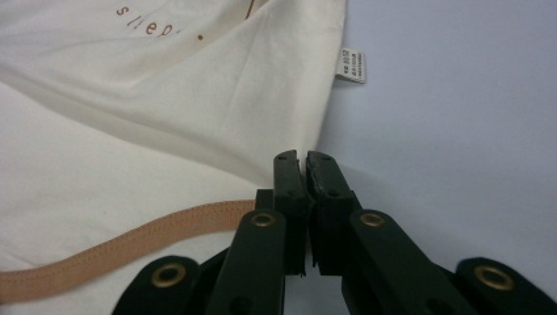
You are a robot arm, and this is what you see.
Estimate the camera's range to the point at (37, 71). Round it. 0.18 m.
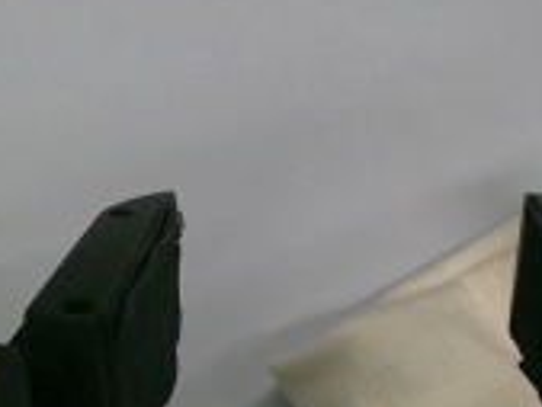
Estimate the camera's range to the point at (399, 405). Round it. 0.14 m.
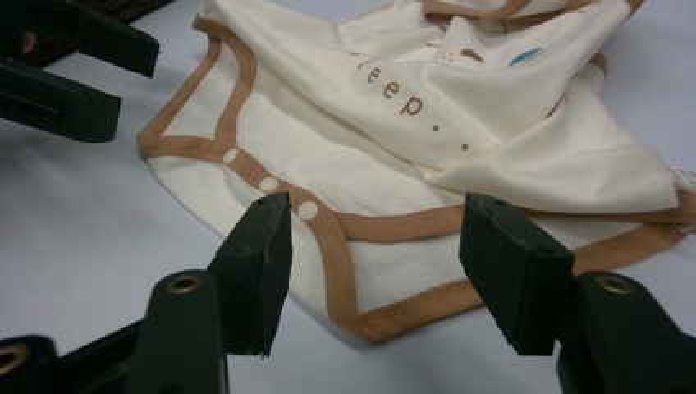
Estimate the camera's range to the point at (547, 306). Round it. 0.07 m.
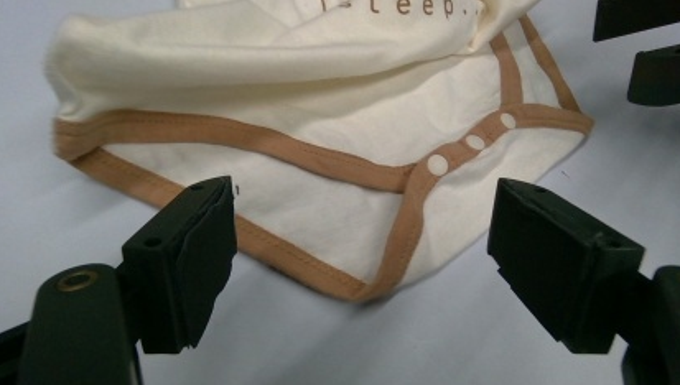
Estimate the camera's range to the point at (371, 349). Round it. 0.11 m.
